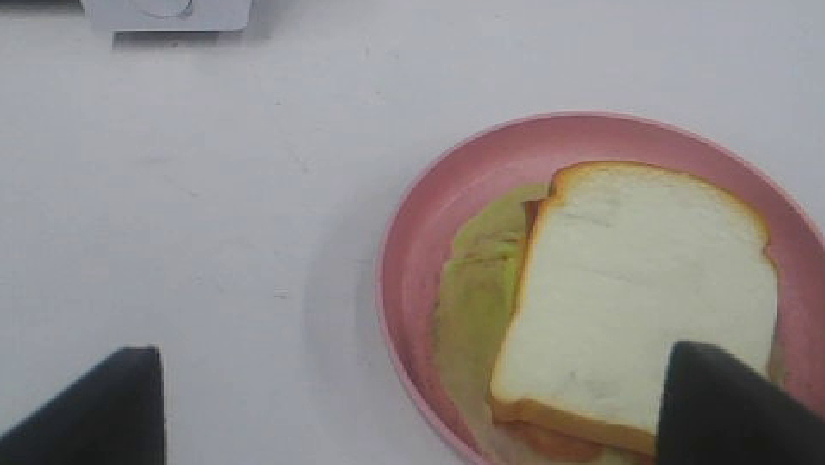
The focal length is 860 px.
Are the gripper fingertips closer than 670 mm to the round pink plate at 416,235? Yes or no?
yes
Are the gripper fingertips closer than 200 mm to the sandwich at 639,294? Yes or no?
no
